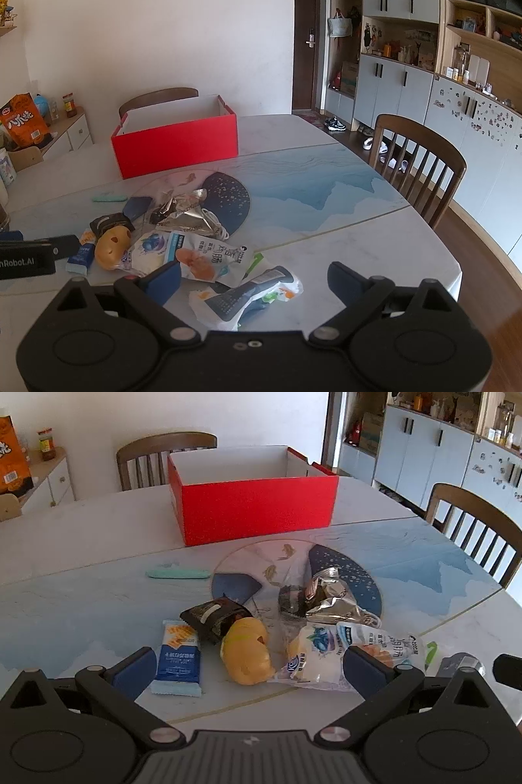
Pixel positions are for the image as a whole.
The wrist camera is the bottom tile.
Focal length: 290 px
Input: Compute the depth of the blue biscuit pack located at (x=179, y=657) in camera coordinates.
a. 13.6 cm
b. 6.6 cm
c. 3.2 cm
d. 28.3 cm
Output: d. 28.3 cm
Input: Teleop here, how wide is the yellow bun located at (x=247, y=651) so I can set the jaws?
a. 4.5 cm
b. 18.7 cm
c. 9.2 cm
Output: a. 4.5 cm
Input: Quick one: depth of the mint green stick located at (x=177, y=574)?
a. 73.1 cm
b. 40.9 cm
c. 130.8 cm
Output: b. 40.9 cm
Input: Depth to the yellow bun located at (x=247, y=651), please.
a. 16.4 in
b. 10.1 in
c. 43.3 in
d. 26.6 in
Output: b. 10.1 in
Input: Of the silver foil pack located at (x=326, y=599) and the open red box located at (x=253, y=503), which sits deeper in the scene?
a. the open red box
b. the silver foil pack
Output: a. the open red box
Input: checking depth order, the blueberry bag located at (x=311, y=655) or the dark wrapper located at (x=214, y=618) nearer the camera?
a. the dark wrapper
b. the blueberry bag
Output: b. the blueberry bag
